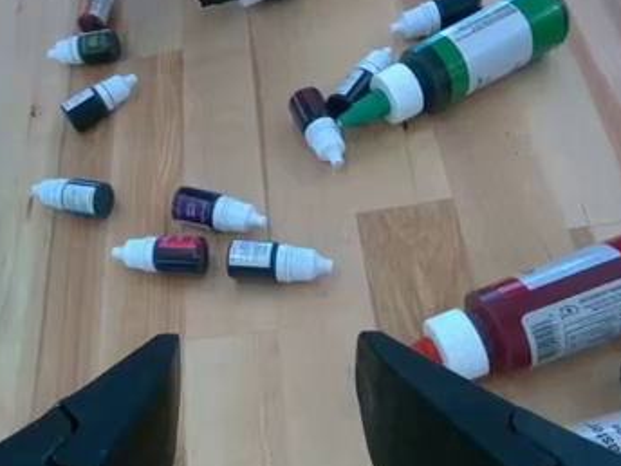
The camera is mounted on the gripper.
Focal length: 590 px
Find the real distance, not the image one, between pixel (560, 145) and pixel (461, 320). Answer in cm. 12.1
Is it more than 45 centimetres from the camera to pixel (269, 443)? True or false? false
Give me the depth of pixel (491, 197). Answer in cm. 29.4
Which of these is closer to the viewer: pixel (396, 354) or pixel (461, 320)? pixel (396, 354)
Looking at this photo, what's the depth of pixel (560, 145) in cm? 30.5
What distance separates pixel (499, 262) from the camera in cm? 27.6
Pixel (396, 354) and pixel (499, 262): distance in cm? 19.3
